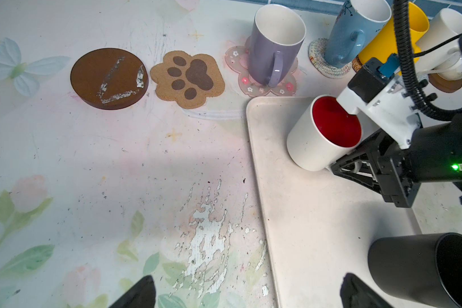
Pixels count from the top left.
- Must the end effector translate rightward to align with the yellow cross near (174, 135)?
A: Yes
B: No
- B: No
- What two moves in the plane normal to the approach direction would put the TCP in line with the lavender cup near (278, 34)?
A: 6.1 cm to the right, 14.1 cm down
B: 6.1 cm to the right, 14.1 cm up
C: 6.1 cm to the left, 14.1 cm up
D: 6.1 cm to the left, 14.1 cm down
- B: 6.1 cm to the right, 14.1 cm up
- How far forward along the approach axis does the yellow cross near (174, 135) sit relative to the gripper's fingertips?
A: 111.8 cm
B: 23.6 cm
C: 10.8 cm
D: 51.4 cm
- B: 23.6 cm
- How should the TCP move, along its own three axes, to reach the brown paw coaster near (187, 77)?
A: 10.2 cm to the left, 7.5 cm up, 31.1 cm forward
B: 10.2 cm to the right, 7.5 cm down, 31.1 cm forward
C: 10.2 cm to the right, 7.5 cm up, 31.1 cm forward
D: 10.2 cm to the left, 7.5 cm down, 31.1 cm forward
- A: 10.2 cm to the left, 7.5 cm up, 31.1 cm forward
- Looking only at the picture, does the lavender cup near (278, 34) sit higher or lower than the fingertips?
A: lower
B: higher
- B: higher
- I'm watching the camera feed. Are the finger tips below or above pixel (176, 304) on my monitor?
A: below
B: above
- B: above
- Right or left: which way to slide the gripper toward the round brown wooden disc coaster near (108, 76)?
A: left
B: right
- A: left
